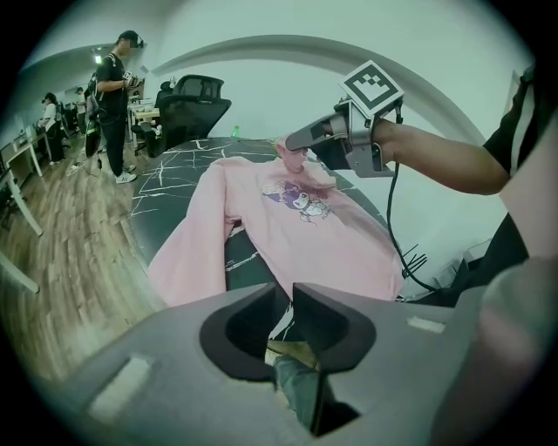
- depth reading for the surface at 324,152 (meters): 0.21
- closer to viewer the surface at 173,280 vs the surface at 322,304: surface at 322,304
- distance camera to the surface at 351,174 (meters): 0.85
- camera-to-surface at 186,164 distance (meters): 0.28
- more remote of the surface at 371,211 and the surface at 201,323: surface at 371,211
